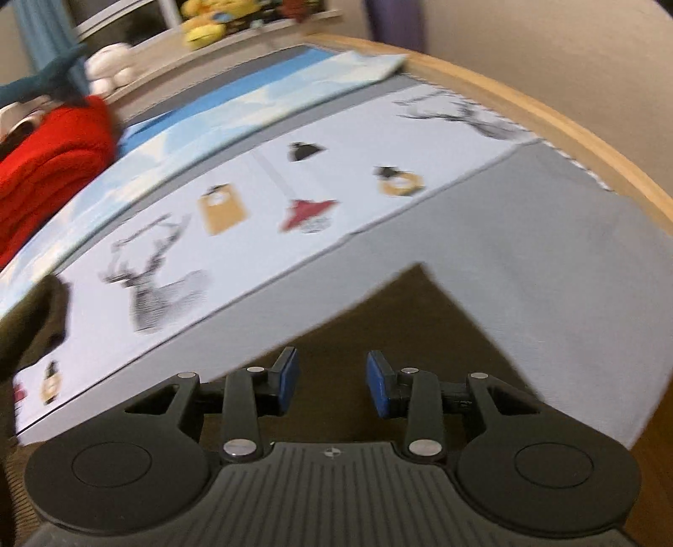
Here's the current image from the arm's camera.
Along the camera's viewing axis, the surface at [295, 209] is 406 millimeters out.
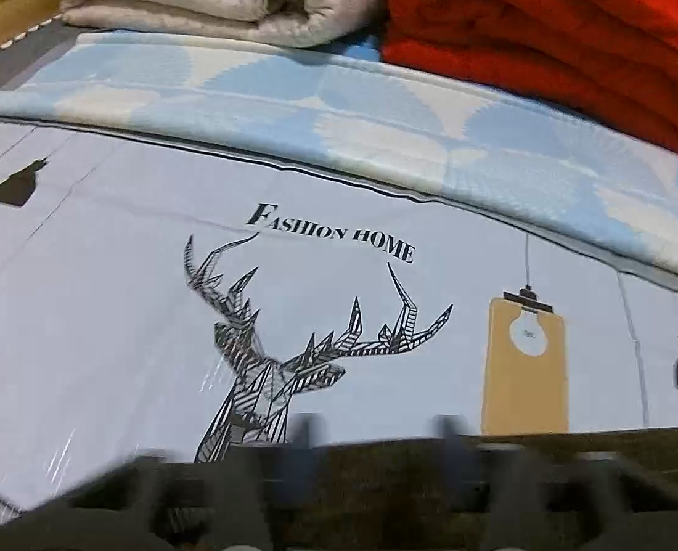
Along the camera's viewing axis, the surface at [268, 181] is 373 millimeters out.
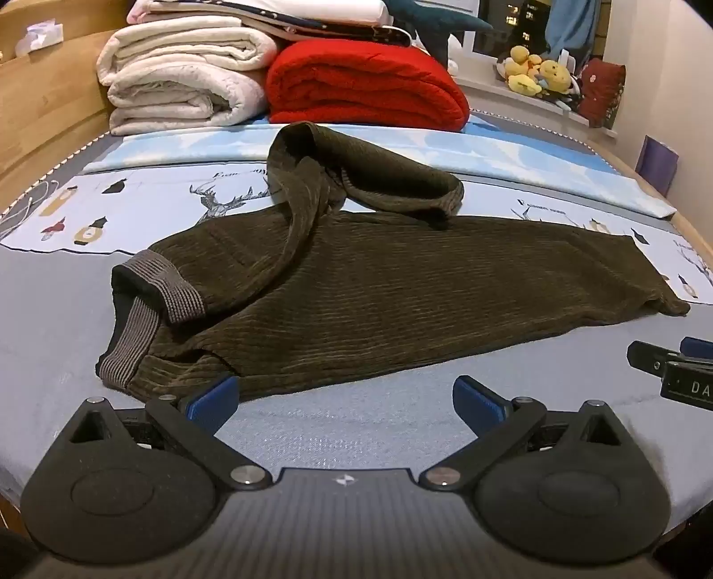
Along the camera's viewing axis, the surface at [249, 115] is 808 millimeters out.
